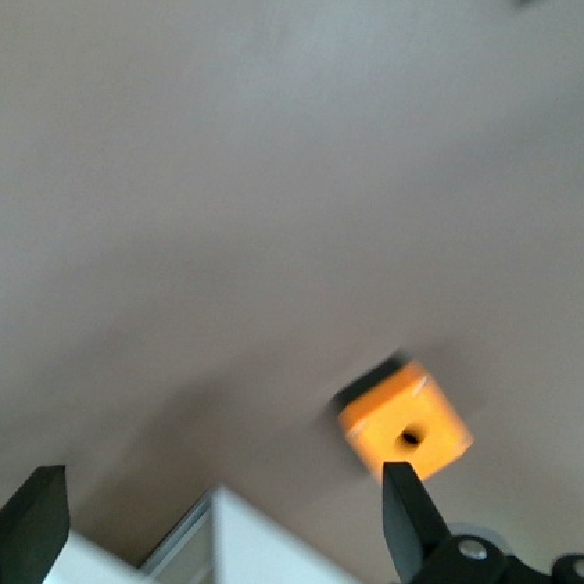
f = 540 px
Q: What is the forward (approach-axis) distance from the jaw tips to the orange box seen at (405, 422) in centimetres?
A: 25.9 centimeters
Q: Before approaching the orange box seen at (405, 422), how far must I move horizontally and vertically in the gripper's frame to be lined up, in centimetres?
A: 13.1 centimeters right and 8.7 centimeters down
